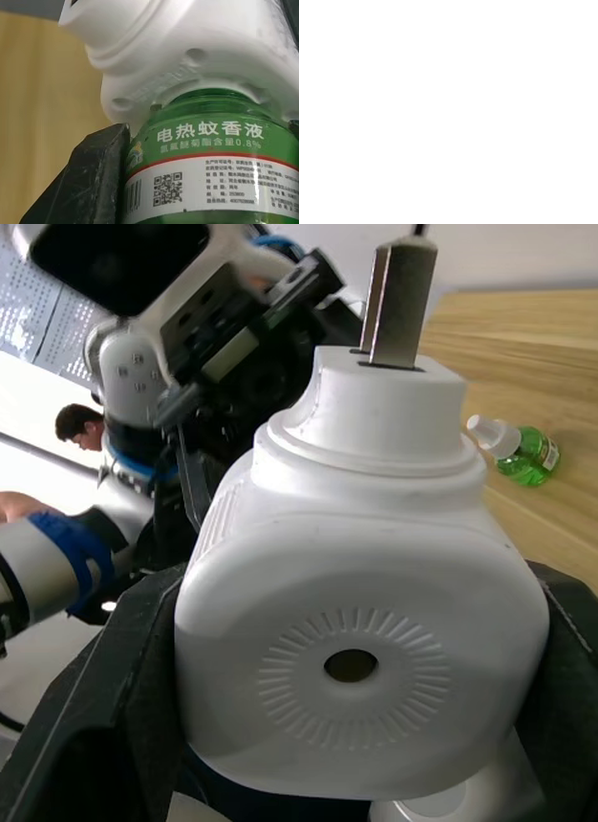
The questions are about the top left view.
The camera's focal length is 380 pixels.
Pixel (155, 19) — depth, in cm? Pixel (155, 19) appears at a camera distance of 8.3 cm.
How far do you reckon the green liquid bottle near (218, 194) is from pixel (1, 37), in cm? The distance of the green liquid bottle near (218, 194) from pixel (1, 37) is about 51.7 cm.
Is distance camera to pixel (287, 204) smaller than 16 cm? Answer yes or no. Yes.
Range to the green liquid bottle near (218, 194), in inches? The green liquid bottle near (218, 194) is at a depth of 2.6 in.
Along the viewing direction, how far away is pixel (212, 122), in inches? Pixel (212, 122) appears at a camera distance of 2.9 in.
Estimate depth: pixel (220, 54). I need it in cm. Pixel (220, 54) sits 8.3 cm from the camera.
